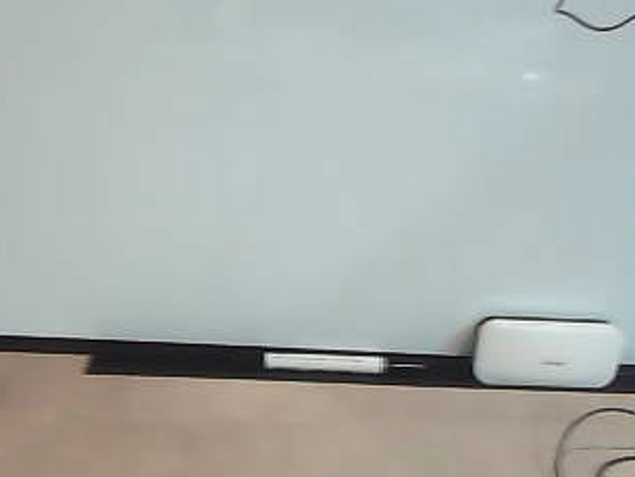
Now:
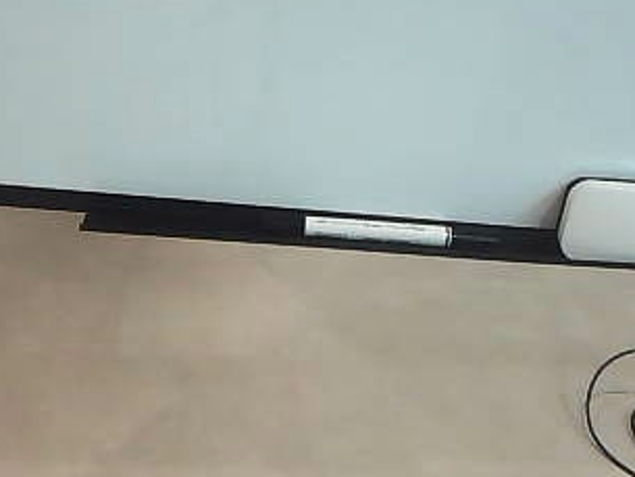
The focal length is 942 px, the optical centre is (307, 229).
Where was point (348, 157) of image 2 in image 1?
[299, 306]
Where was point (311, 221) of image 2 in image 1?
[270, 357]
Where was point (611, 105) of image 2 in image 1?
[508, 261]
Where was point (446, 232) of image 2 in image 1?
[381, 361]
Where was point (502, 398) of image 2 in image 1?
[480, 456]
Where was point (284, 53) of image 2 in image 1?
[243, 230]
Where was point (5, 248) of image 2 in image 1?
hidden
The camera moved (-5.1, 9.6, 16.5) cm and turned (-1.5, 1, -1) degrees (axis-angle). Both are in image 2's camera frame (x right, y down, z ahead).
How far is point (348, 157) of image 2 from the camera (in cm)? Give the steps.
Match in image 1: (299, 306)
Lens distortion: small
Corrected for the turn = (299, 306) rotated by (1.5, -1, 1) degrees = (281, 281)
Parallax in y = 281 − 157 = 124 px
Pixels from centre = 281 − 229 = 52 px
Depth = (focal length × move down − pixels from centre × move ahead) / parallax = (942 × 9.6 − 52 × 16.5) / 124 = (9043.2 − 858) / 124 = 8185.2 / 124 = 66.0 cm
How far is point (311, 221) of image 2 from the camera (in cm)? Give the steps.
Match in image 1: (270, 357)
Lens distortion: small
Corrected for the turn = (270, 357) rotated by (1.5, -1, 1) degrees = (252, 331)
Parallax in y = 331 − 221 = 110 px
Pixels from centre = 331 − 229 = 102 px
Depth = (focal length × move down − pixels from centre × move ahead) / parallax = (942 × 9.6 − 102 × 16.5) / 110 = (9043.2 − 1683) / 110 = 7360.2 / 110 = 66.9 cm
